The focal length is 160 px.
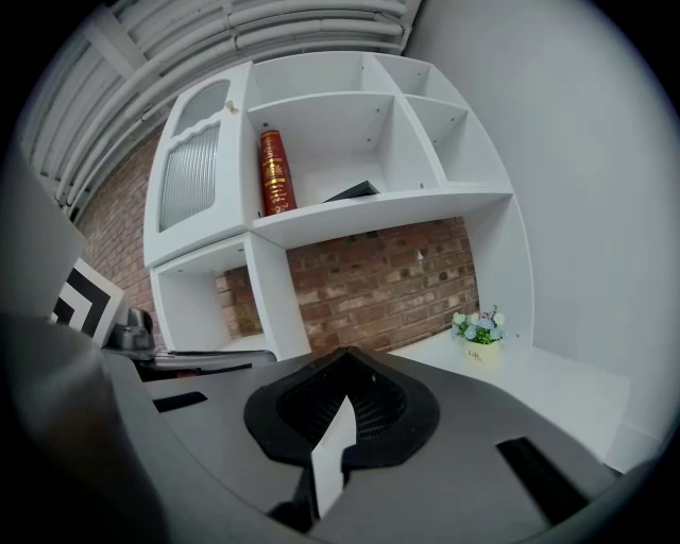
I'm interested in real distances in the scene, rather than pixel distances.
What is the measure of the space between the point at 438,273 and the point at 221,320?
821 mm

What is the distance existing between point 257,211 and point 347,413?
0.55 metres

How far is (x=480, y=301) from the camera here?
1.812 ft

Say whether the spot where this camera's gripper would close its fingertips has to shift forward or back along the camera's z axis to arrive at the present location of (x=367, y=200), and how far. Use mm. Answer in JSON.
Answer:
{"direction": "forward", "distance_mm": 168}

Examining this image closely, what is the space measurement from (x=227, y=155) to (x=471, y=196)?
1.805ft

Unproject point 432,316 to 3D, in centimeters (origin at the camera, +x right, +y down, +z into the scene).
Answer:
(35.0, 18.1, 60.7)

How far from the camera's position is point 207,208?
0.23m

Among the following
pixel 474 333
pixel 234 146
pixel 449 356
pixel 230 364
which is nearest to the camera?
pixel 230 364

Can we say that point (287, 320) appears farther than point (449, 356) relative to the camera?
No

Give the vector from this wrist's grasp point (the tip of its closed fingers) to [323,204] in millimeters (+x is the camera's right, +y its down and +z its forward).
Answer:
(-36, -172, 162)

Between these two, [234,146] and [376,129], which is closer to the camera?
[234,146]

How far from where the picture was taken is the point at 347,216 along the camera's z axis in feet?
1.07

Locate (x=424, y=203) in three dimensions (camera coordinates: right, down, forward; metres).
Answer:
(0.176, -0.159, 0.334)

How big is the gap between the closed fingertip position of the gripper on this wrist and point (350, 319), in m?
0.48

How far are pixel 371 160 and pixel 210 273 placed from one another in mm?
683

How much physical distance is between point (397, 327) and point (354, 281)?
0.25m

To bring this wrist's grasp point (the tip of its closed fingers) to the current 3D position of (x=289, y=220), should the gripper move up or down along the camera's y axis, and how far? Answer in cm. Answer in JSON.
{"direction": "up", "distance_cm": 14.5}

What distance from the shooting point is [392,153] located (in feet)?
1.38

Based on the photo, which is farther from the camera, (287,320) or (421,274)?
(421,274)

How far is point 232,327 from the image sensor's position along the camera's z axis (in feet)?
1.75

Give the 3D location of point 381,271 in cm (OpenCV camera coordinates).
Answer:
(12.6, -0.3, 58.9)

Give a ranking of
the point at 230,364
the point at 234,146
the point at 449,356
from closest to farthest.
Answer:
the point at 230,364 < the point at 234,146 < the point at 449,356

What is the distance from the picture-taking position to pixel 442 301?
2.007 feet

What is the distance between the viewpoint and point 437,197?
30.5 centimetres

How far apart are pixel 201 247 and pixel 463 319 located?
69.1cm

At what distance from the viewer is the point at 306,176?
506mm

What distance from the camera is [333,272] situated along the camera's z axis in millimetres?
572
